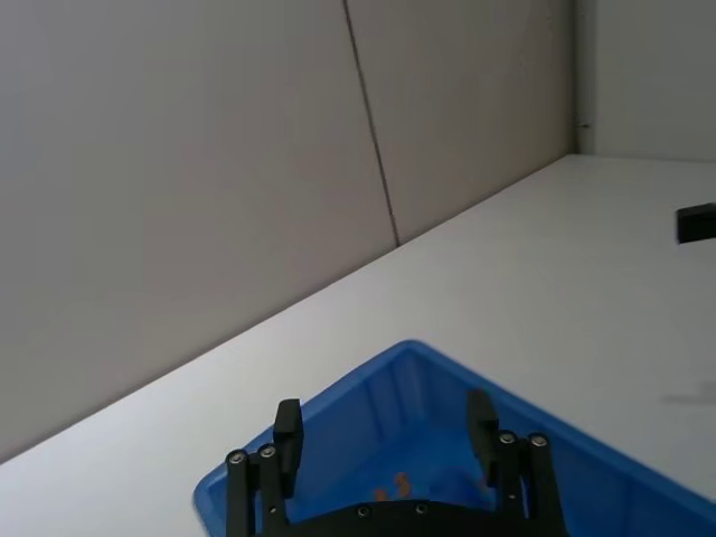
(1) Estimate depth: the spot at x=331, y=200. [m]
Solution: 0.555
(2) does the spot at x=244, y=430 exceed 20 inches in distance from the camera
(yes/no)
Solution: No
